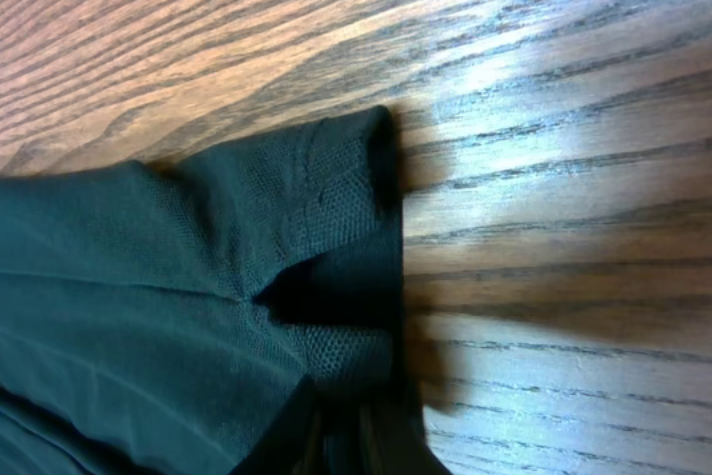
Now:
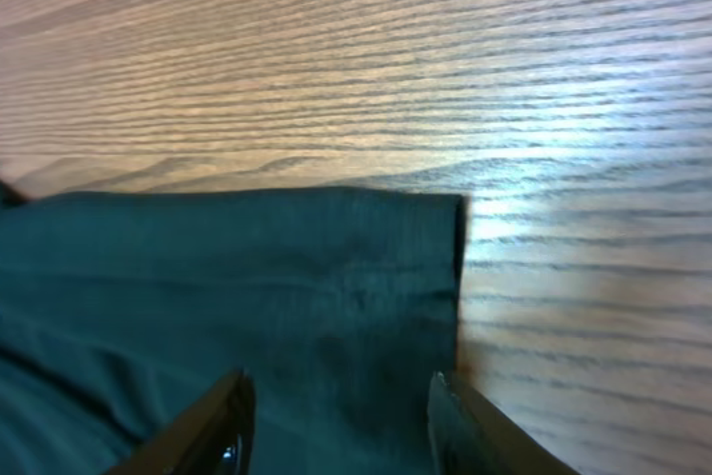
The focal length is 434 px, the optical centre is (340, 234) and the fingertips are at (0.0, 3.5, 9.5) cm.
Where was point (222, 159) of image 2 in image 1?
[67, 132]
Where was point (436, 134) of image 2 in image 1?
[265, 29]
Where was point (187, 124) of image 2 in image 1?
[23, 99]
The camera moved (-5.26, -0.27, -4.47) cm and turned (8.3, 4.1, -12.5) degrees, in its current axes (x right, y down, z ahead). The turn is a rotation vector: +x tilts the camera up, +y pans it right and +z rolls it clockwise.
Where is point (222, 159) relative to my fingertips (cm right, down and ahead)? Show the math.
Same point in image 1: (67, 132)
Lens distortion: small
Without the rotation = (67, 132) rotated by (-8.3, -4.1, 12.5) degrees = (55, 133)
Disparity in x = 55 − 222 = -167 px
Pixels from centre = 55 − 340 = -285 px
Depth = (focal length × move right − pixels from centre × move ahead) / disparity = (434 × (-5.26) − (-285) × (-4.47)) / (-167) = (-2282.84 − 1273.95) / (-167) = -3556.79 / (-167) = 21.3 cm
Right of the camera = (x − centre x) × depth / focal length = (222 − 340) × 21.3 / 434 = -5.8 cm
Down from the camera = (y − centre y) × depth / focal length = (159 − 234) × 21.3 / 434 = -3.7 cm
Offset = (right, down, depth) − fingertips = (-5.8, -3.7, 21.3) − (0.0, 3.5, 9.5) = (-5.8, -7.2, 11.8) cm
Would the fingertips close on that exact spot? no
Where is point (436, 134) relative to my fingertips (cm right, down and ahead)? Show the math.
Same point in image 1: (265, 29)
Lens distortion: small
Without the rotation = (265, 29) rotated by (-8.3, -4.1, 12.5) degrees = (276, 85)
Disparity in x = 276 − 436 = -160 px
Pixels from centre = 276 − 340 = -64 px
Depth = (focal length × move right − pixels from centre × move ahead) / disparity = (434 × (-5.26) − (-64) × (-4.47)) / (-160) = (-2282.84 − 286.08) / (-160) = -2568.92 / (-160) = 16.1 cm
Right of the camera = (x − centre x) × depth / focal length = (436 − 340) × 16.1 / 434 = 3.6 cm
Down from the camera = (y − centre y) × depth / focal length = (134 − 234) × 16.1 / 434 = -3.7 cm
Offset = (right, down, depth) − fingertips = (3.6, -3.7, 16.1) − (0.0, 3.5, 9.5) = (3.6, -7.2, 6.6) cm
Would the fingertips close on that exact spot? no
